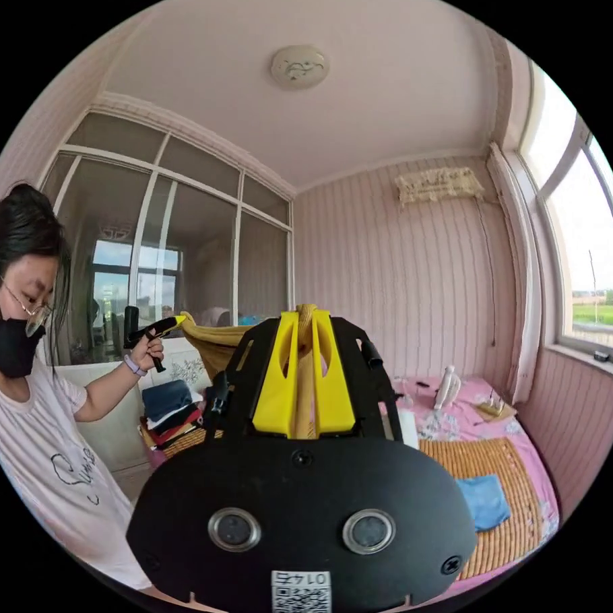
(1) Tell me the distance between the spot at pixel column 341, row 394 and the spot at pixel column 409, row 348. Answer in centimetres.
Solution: approximately 214.7 cm
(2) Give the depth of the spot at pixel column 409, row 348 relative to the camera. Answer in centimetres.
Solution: approximately 185.0 cm
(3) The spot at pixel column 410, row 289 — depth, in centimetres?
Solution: approximately 185.7 cm
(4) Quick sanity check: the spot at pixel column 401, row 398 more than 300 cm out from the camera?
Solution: nope
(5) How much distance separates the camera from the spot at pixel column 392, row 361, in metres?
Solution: approximately 1.951 m
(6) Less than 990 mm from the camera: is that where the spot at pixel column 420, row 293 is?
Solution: nope
